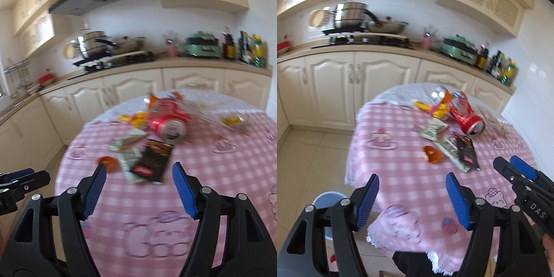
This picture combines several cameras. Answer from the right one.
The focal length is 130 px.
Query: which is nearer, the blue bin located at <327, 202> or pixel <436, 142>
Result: Pixel <436, 142> is nearer the lens.
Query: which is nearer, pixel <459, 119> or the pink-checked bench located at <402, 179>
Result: The pink-checked bench located at <402, 179> is nearer the lens.
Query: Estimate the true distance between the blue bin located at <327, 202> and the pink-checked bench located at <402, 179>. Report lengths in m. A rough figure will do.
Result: approx 0.60 meters
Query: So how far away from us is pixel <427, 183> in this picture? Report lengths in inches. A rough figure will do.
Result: 7 inches, roughly.
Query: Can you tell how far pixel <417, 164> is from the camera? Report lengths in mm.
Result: Somewhere near 208 millimeters.
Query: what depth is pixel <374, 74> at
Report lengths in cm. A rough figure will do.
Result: Close to 73 centimeters.
